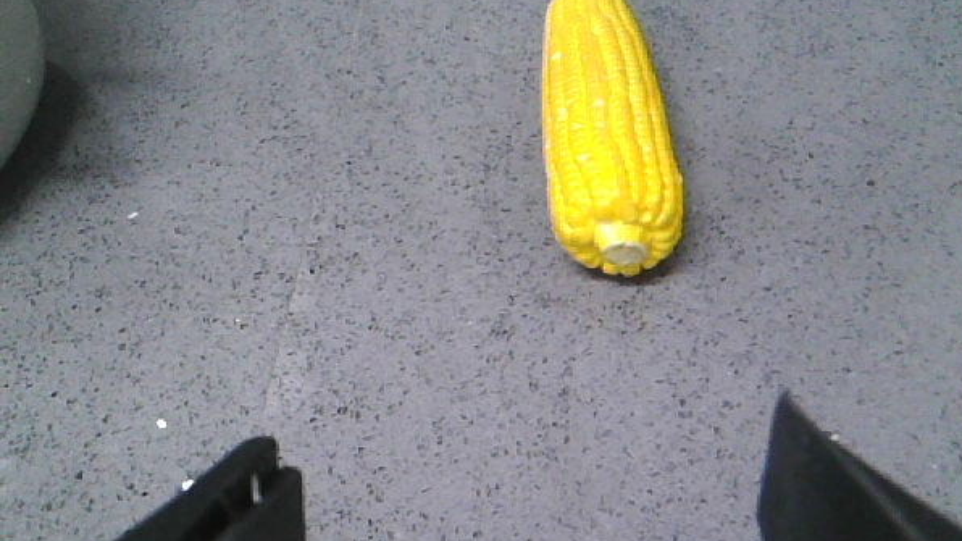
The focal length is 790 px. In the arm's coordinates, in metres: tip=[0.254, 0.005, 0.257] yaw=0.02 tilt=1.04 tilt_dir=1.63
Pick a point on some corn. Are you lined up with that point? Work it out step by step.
Corn: pixel (612, 120)
Where the gripper would land if it went straight down: below the picture
Offset right in the picture ≈ 0.029 m
Offset up in the picture ≈ 0.185 m
Picture right, in the arm's axes = (cos(yaw), sin(yaw)) = (cos(0.02), sin(0.02)) = (1.000, 0.020)
Picture up, in the arm's axes = (-sin(yaw), cos(yaw)) = (-0.020, 1.000)
Move = offset right × picture right + offset up × picture up = 0.029 × (1.000, 0.020) + 0.185 × (-0.020, 1.000) = (0.025, 0.186) m
Goal = tip + move = (0.254, 0.005) + (0.025, 0.186) = (0.279, 0.191) m
Distance to move = √(0.025² + 0.186²) = 0.188 m
Lined up (within 0.02 m)? 0.188 ≥ 0.02, so no
